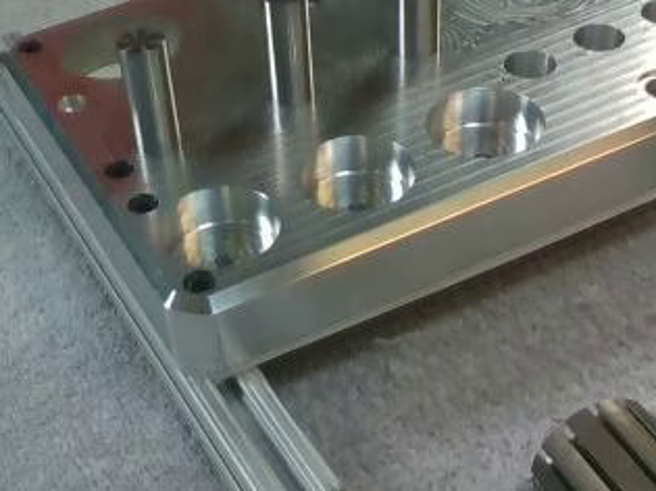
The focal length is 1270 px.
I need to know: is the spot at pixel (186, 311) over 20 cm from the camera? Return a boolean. true
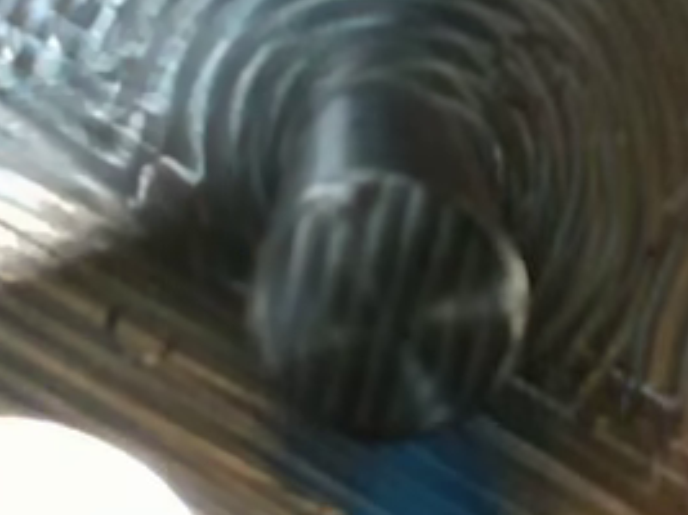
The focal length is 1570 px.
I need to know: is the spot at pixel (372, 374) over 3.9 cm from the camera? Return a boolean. true
